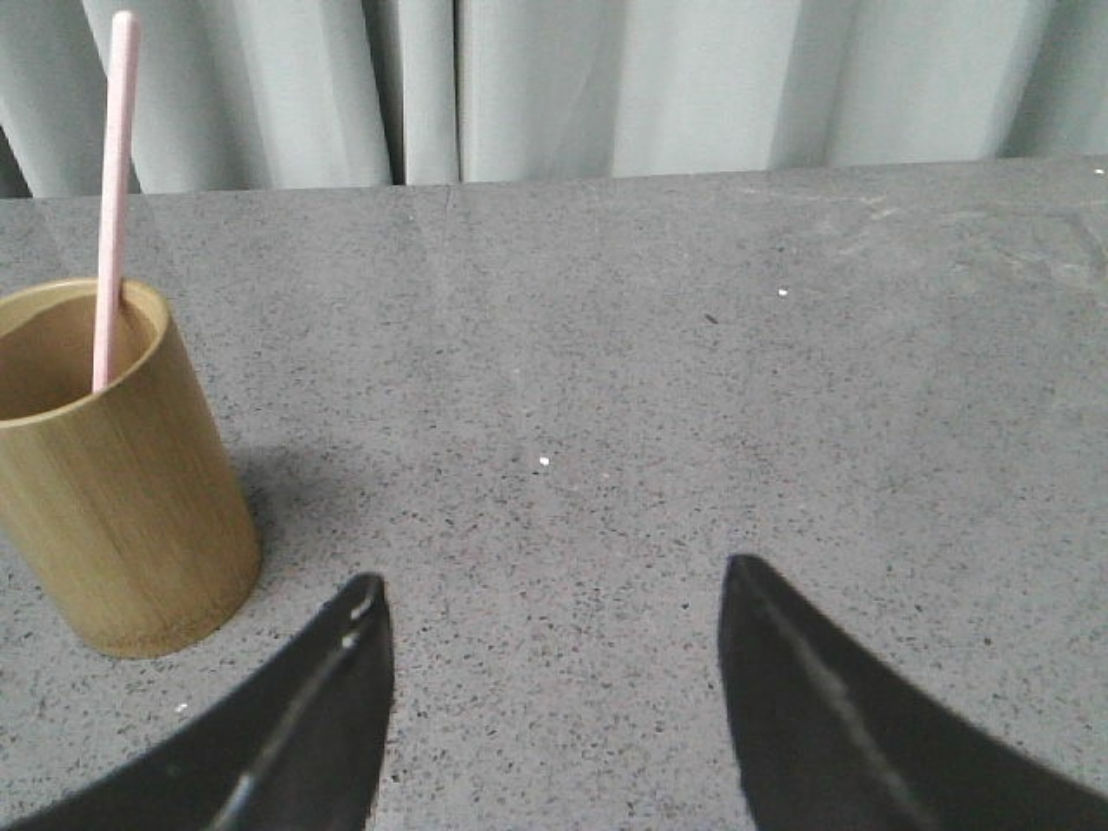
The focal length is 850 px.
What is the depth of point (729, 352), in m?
0.484
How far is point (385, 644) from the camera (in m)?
0.104
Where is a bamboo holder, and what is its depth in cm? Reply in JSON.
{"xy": [125, 511], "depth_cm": 28.9}
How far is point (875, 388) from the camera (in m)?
0.458
